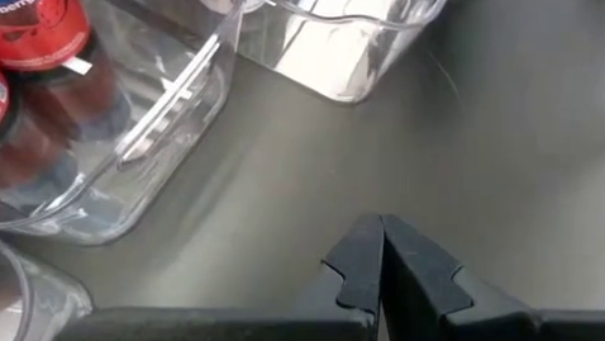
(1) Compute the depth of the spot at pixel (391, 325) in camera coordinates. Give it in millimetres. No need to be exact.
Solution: 89 millimetres
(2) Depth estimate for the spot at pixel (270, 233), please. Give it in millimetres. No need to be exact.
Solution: 275 millimetres
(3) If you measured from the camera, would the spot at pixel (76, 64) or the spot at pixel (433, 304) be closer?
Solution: the spot at pixel (433, 304)
